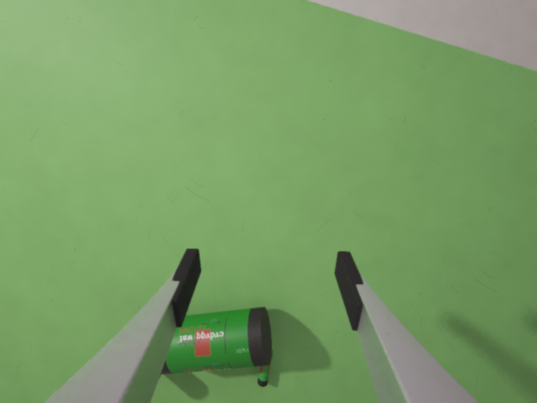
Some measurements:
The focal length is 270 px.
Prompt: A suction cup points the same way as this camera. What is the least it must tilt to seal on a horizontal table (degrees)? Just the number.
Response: 15

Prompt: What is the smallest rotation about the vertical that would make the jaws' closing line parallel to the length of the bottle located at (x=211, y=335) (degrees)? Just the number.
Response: 12

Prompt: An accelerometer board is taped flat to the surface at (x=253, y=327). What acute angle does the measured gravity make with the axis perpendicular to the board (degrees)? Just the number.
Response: 55

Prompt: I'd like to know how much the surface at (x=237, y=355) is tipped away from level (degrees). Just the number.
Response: 5

